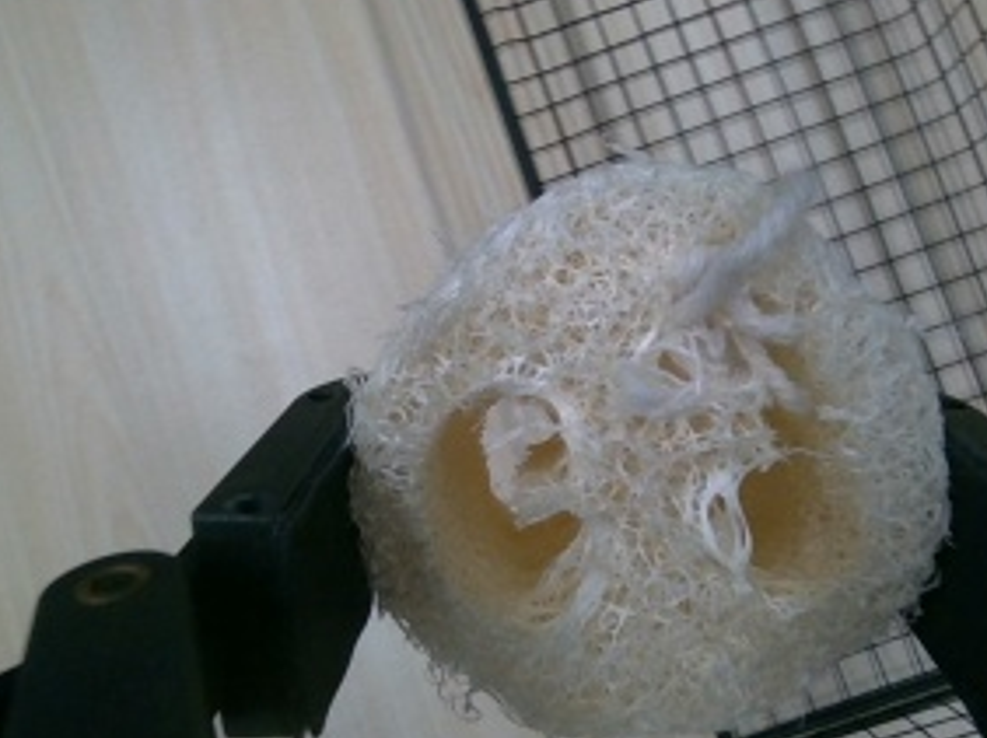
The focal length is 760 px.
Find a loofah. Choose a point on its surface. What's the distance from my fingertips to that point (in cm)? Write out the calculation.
Where the fingertips would meet: pixel (608, 411), depth ~ 11.2 cm
Loofah: pixel (649, 473), depth ~ 6.7 cm
Ahead = object depth - fingertip depth = 6.7 - 11.2 = -4.5 cm
Right of the fingertips ~ 0.0 cm
Down from the fingertips ~ 0.3 cm
Distance = sqrt(ahead**2 + right**2 + down**2) = sqrt((-4.5)**2 + 0.0**2 + 0.3**2) = 4.5 cm
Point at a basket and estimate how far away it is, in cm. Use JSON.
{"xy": [911, 71], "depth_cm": 26.1}
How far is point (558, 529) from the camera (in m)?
0.073
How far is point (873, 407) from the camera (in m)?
0.069
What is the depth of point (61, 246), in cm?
27.3
